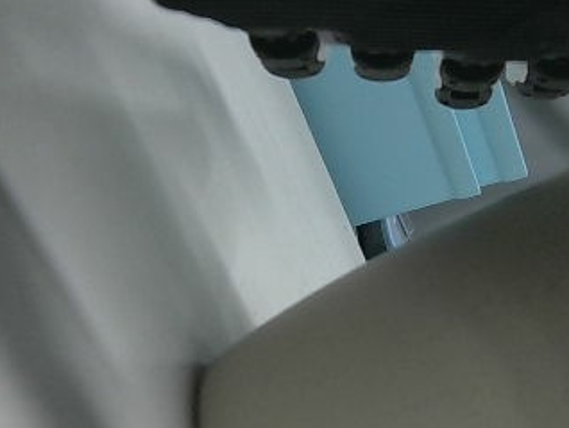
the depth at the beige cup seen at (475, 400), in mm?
Roughly 135 millimetres
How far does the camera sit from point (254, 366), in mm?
Roughly 163 millimetres
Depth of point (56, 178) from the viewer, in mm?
Roughly 150 millimetres
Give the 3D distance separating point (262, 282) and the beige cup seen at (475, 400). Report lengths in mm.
Roughly 128 millimetres
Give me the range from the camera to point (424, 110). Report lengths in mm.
Roughly 513 millimetres
